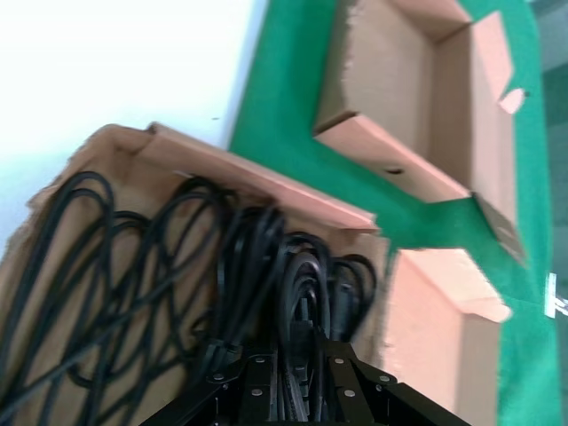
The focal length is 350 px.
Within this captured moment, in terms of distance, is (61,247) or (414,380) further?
(414,380)

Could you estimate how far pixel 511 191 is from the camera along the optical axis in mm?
519

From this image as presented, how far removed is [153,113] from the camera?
0.248 m

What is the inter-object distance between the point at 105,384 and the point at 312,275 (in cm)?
14.3

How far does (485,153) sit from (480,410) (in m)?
0.334

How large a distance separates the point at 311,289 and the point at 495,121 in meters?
0.469

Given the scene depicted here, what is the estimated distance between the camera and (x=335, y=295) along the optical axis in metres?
0.259

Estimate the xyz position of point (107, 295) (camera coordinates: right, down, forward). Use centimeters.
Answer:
(-10.0, 4.5, 19.4)

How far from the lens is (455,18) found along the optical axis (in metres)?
0.432

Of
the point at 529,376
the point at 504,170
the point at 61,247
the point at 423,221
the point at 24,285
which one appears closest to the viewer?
the point at 24,285

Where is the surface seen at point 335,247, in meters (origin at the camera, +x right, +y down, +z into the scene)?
(0.043, 0.028, 0.303)

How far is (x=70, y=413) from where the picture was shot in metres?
0.183

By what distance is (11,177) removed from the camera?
0.195 metres

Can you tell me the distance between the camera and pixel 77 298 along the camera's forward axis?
0.190m

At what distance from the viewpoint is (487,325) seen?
398 millimetres

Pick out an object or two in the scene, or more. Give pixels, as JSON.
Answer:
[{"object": "black cord", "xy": [302, 294]}]

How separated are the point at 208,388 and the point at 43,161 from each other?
0.179m

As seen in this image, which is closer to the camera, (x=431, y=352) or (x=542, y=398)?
(x=431, y=352)
